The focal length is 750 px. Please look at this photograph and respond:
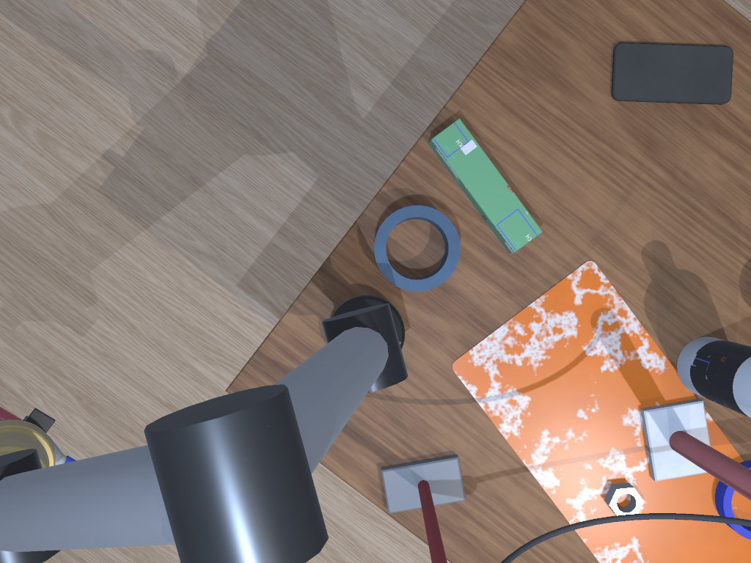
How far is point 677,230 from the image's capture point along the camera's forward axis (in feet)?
3.144

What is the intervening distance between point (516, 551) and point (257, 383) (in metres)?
0.404

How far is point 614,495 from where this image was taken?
94.8cm

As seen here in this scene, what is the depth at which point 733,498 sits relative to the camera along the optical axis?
96.9cm

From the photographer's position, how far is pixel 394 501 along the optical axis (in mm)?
953

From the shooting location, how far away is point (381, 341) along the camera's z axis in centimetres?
73.7

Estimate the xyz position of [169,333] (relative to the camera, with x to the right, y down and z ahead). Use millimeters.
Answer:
(-512, 131, 1872)

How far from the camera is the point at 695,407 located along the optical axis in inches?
37.37

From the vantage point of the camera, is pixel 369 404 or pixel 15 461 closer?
pixel 15 461

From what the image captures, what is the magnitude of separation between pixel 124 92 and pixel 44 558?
150.0 centimetres

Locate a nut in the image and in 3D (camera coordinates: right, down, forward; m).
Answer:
(619, 491), at (0.307, 0.265, 0.948)

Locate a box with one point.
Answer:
(485, 186)

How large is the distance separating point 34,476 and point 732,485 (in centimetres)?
66.8

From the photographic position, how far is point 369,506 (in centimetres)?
188.7

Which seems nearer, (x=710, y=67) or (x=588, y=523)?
(x=588, y=523)

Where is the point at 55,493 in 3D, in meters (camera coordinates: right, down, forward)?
(-0.194, 0.128, 0.455)

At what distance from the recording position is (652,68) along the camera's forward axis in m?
0.943

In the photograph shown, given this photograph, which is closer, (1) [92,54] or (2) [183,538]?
(2) [183,538]

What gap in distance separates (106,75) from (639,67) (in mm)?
1364
